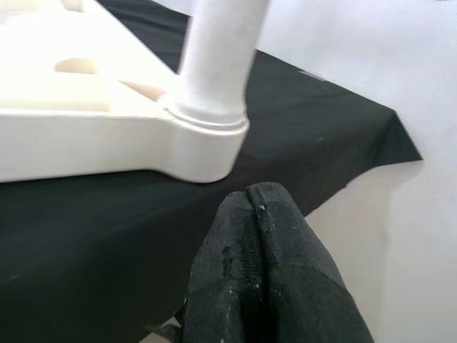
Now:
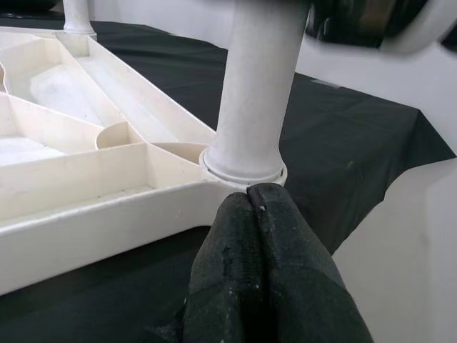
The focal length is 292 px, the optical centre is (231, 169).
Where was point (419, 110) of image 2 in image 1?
[394, 111]
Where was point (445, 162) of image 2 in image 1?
[412, 164]
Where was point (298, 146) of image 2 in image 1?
[272, 117]
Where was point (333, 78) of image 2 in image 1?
[319, 71]
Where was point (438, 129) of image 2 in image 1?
[409, 132]
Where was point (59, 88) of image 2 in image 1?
[43, 28]
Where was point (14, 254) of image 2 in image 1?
out of view
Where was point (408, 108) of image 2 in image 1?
[384, 107]
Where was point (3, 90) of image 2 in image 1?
out of view
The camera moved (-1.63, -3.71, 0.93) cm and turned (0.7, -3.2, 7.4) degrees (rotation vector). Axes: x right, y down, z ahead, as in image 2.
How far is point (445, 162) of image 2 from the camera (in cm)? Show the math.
Match in image 1: (412, 164)
Lens distortion: small
Without the rotation = (412, 164) rotated by (-0.7, 3.2, -7.4) degrees = (433, 142)
Parallax in y = 142 - 162 = -20 px
Pixels from centre = 142 - 169 = -27 px
Depth = (focal length * move down - pixels from centre * move ahead) / parallax = (292 * (-3.71) - (-27) * 0.93) / (-20) = (-1083.32 - (-25.11)) / (-20) = -1058.21 / (-20) = 52.9 cm
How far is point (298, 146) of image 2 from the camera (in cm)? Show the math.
Match in image 1: (272, 117)
Lens distortion: small
Without the rotation = (272, 117) rotated by (-0.7, 3.2, -7.4) degrees = (282, 114)
Parallax in y = 114 - 146 = -32 px
Pixels from centre = 114 - 169 = -55 px
Depth = (focal length * move down - pixels from centre * move ahead) / parallax = (292 * (-3.71) - (-55) * 0.93) / (-32) = (-1083.32 - (-51.15)) / (-32) = -1032.17 / (-32) = 32.3 cm
